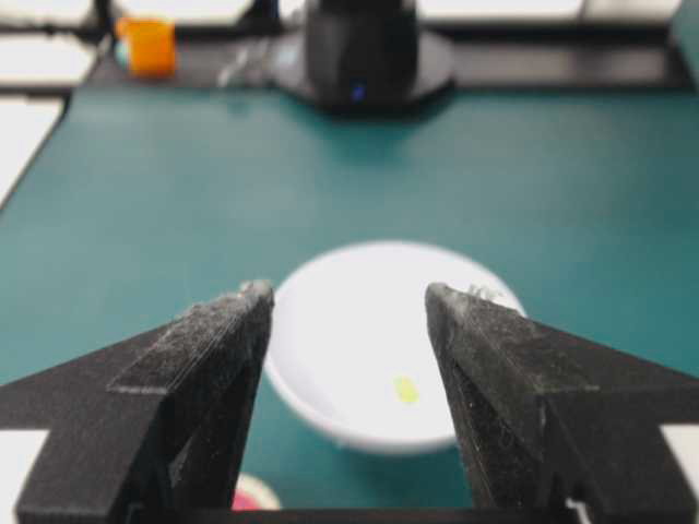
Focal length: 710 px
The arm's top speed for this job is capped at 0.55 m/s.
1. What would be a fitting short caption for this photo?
Gripper over a white plate
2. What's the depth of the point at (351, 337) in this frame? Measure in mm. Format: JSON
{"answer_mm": 474}
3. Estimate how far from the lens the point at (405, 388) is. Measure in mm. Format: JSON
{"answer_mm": 450}
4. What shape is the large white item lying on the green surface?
Round, like a disc
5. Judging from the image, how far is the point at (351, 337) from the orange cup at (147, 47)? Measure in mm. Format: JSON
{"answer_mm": 492}
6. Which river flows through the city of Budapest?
The Danube flows through Budapest.
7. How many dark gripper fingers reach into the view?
There are two gripper fingers.
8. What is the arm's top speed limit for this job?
The arm's top speed is limited to 0.55 m/s.
